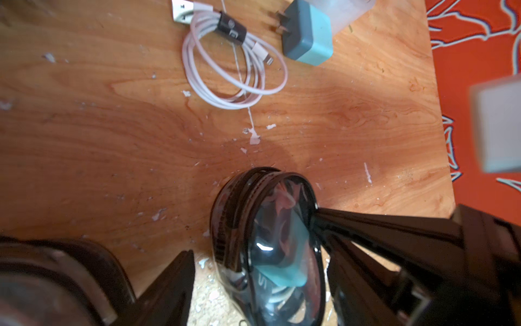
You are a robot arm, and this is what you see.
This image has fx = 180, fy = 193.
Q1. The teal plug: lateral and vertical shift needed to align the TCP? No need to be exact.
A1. right by 4 centimeters; up by 11 centimeters

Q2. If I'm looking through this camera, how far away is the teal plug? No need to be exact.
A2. 16 centimeters

